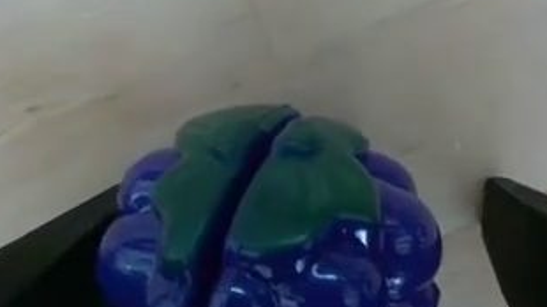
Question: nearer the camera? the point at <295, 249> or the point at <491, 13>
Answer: The point at <295, 249>

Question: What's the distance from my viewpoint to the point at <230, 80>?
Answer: 10.3 cm

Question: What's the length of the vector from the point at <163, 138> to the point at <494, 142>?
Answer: 6.2 cm

